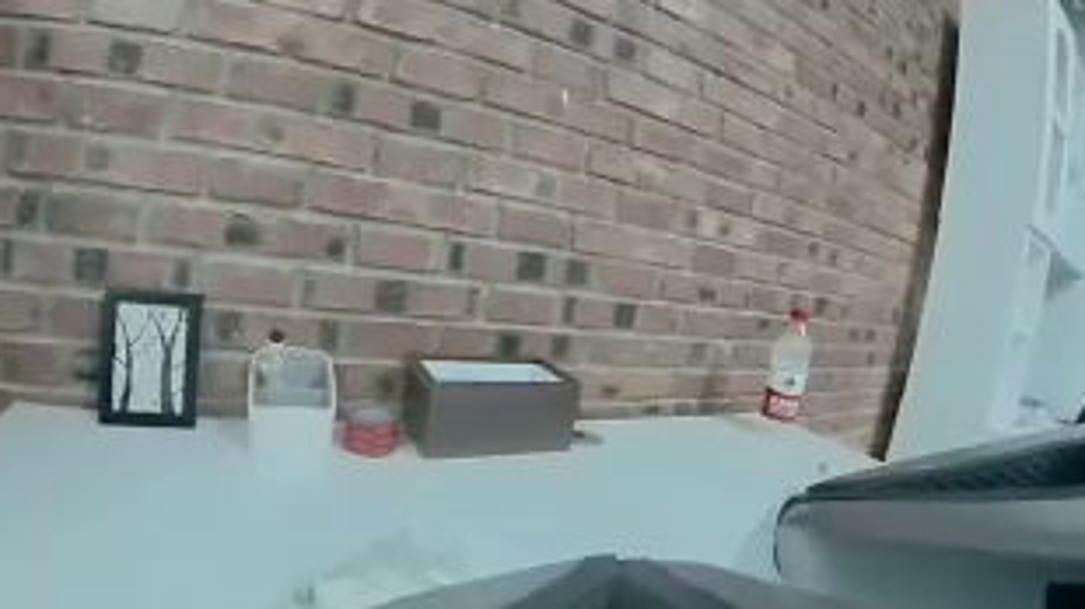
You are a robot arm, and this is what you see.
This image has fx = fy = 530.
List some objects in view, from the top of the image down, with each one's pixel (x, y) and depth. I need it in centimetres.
black picture frame: [148, 351], 47.9 cm
clear bottle: [792, 355], 85.8 cm
clear bottle: [271, 362], 51.5 cm
white container: [292, 390], 55.8 cm
brown tissue box: [449, 407], 58.6 cm
red jar: [372, 432], 55.6 cm

